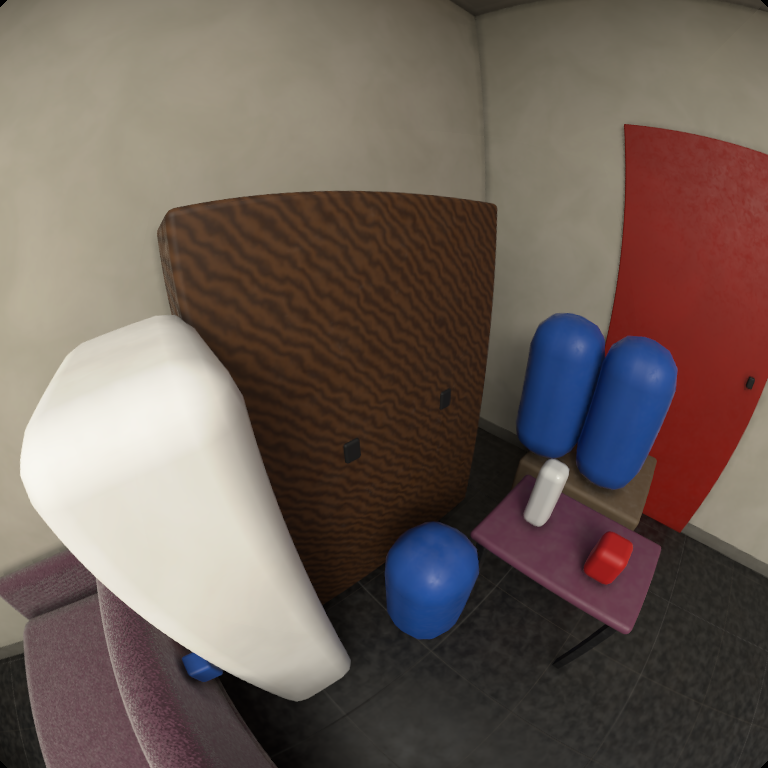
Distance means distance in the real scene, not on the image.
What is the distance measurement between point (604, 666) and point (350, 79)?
2687 mm

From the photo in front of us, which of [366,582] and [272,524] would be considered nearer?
[272,524]

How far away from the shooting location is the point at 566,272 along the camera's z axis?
1501 mm

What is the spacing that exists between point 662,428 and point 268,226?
76.94 inches

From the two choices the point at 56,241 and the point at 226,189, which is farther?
the point at 226,189

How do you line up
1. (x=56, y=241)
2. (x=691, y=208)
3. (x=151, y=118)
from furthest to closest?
1. (x=691, y=208)
2. (x=151, y=118)
3. (x=56, y=241)

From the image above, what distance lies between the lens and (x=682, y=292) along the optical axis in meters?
1.019

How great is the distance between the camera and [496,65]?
3.846ft

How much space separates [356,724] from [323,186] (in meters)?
2.060

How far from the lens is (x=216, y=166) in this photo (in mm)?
783

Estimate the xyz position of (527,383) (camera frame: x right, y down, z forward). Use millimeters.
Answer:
(558, -2, 1178)

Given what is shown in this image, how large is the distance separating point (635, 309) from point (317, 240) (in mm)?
1519

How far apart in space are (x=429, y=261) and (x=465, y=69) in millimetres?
1508

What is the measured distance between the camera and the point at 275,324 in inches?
26.51

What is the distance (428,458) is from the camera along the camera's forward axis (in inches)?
51.57

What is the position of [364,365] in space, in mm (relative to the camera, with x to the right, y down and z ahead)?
(-54, -51, 893)

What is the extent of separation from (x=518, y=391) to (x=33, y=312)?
96.78 inches

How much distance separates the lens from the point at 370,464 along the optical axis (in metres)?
1.067

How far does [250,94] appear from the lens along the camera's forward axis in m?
0.722

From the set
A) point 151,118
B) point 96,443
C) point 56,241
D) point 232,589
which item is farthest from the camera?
point 151,118

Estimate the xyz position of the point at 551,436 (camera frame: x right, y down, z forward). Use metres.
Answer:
(0.649, 0.203, 1.132)

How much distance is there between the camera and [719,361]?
37.26 inches

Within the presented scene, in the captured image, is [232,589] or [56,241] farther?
[56,241]
